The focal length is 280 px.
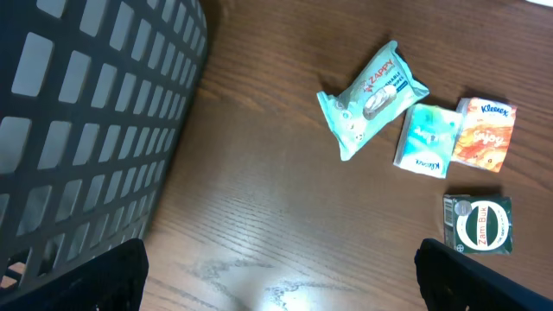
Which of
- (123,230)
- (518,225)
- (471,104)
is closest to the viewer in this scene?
(123,230)

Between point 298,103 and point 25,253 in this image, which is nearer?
point 25,253

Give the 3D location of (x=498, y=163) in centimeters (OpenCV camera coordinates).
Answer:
(23.8, 0.8, 30.0)

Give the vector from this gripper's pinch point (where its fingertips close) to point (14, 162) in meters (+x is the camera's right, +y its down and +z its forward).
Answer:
(-0.117, -0.031, 0.028)

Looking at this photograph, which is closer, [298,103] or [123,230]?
[123,230]

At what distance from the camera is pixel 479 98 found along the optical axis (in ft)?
0.981

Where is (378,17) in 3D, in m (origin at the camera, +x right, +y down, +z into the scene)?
(0.119, -0.164, 0.330)

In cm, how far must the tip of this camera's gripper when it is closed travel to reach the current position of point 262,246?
26.9

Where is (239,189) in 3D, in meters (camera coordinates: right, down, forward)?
(-0.048, 0.042, 0.350)

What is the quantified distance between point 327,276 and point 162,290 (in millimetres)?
216

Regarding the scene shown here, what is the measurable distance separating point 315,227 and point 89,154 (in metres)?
0.253

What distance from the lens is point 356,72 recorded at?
334mm

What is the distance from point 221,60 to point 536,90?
370 millimetres

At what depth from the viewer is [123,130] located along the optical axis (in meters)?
0.208

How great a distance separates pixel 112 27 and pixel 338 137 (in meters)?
0.231

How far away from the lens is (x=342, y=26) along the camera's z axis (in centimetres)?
33.3

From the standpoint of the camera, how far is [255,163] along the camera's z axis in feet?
1.140

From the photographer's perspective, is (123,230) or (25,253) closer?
(25,253)

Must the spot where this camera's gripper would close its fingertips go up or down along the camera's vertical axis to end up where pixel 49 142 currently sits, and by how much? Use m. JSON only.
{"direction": "up", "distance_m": 0.041}

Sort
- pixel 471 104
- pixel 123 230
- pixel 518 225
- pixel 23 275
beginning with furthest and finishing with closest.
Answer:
1. pixel 518 225
2. pixel 471 104
3. pixel 123 230
4. pixel 23 275

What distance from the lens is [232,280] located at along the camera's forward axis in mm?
356

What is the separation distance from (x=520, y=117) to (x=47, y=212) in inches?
17.68

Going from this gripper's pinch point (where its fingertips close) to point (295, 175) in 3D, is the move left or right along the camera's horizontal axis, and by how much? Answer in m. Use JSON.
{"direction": "right", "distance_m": 0.022}

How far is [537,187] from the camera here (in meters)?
0.323

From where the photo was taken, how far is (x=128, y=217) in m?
0.273

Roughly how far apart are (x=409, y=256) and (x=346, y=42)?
0.268 metres

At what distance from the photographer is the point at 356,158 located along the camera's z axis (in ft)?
1.109
